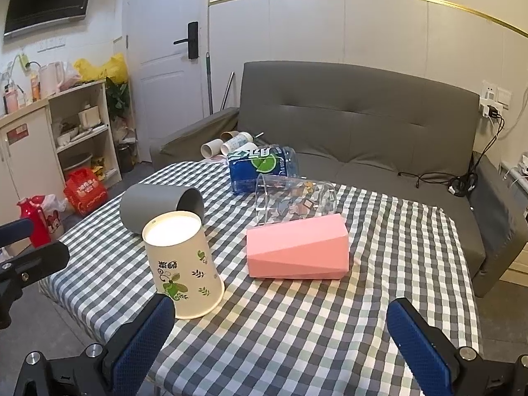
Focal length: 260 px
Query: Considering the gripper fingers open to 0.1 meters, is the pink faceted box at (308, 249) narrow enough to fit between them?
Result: yes
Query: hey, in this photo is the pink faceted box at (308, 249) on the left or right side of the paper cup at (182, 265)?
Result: right
